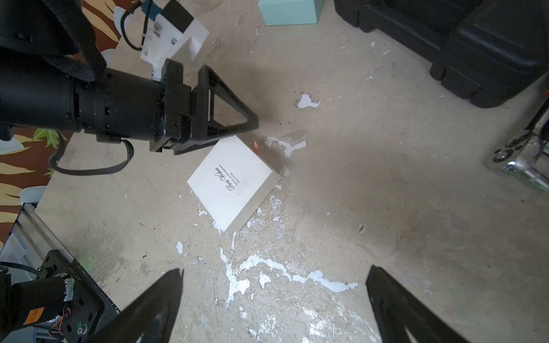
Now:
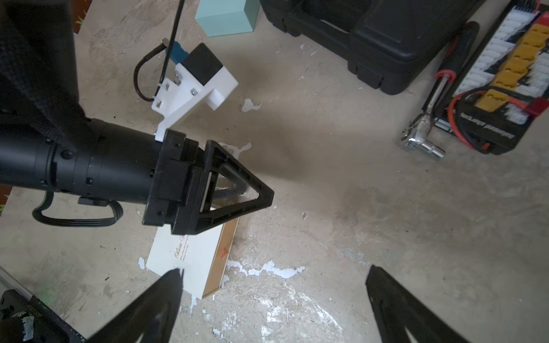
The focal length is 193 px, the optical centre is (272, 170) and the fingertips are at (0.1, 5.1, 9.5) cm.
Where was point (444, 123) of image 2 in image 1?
out of view
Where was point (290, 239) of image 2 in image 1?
[343, 251]
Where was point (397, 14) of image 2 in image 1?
[521, 13]
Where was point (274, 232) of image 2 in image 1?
[325, 241]
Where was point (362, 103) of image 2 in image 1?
[442, 113]
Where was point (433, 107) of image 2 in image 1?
[543, 127]
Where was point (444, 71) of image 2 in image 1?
out of view
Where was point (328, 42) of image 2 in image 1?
[414, 41]
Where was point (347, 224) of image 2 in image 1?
[413, 246]
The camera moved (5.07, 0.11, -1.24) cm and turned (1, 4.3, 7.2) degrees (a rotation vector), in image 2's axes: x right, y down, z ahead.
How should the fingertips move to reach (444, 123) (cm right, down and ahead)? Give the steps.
In image 1: out of view, so can't triangulate
Depth ≈ 19.7 cm
Right of the camera ≈ 17.5 cm
Down from the camera ≈ -4.5 cm
Offset = (right, down, depth) − fingertips = (17.5, -4.5, 19.7) − (0.1, 5.1, 9.5) = (17.4, -9.6, 10.2) cm
Between the fingers? no
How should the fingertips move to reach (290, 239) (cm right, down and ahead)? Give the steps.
In image 1: (343, 251)
Lens distortion: small
Without the rotation = (343, 251) rotated by (-1, -4.3, -7.2) degrees = (337, 244)
Shift in x = 337 − 290 = 47 px
Pixels from centre = 337 − 272 = 65 px
Depth = (focal length × move right − pixels from centre × move ahead) / shift = (193 × 5.07 − 65 × (-1.24)) / 47 = (978.51 − (-80.6)) / 47 = 1059.11 / 47 = 22.5 cm
Right of the camera ≈ 2.1 cm
Down from the camera ≈ 7.5 cm
Offset = (right, down, depth) − fingertips = (2.1, 7.5, 22.5) − (0.1, 5.1, 9.5) = (2.0, 2.4, 13.0) cm
Between the fingers? no
